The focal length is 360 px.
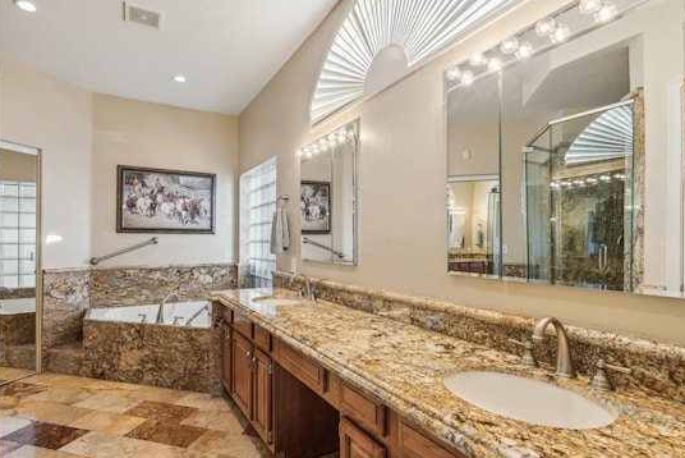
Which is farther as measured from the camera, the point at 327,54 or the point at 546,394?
the point at 327,54

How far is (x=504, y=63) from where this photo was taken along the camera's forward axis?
1.48 metres

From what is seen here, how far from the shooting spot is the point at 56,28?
8.84ft

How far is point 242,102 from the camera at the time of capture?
4.22m

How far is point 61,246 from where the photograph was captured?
3.45m

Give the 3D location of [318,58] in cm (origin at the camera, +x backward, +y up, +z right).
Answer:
(-274, 128, -19)

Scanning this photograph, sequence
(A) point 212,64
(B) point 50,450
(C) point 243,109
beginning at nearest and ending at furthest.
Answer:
1. (B) point 50,450
2. (A) point 212,64
3. (C) point 243,109

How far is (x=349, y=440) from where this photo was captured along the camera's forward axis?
1.22 meters

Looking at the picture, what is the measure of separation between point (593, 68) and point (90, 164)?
4.41 m

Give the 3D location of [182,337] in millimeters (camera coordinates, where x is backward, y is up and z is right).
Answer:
(-2987, -938, -1393)

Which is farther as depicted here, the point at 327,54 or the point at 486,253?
the point at 327,54

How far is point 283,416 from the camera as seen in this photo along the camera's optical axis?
6.28 feet

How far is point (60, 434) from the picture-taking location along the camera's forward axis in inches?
87.4

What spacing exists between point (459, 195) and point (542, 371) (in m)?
0.78

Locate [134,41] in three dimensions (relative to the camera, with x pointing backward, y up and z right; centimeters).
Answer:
(-289, 152, -170)

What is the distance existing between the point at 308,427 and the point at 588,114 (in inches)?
77.7

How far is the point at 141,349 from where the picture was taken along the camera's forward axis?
3072mm

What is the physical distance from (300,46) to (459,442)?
120 inches

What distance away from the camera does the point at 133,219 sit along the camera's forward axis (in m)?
4.00

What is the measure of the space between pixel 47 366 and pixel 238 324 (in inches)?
95.4

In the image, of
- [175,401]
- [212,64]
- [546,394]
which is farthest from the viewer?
[212,64]

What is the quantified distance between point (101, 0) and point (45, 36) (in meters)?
0.84

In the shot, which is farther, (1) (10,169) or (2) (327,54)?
(1) (10,169)
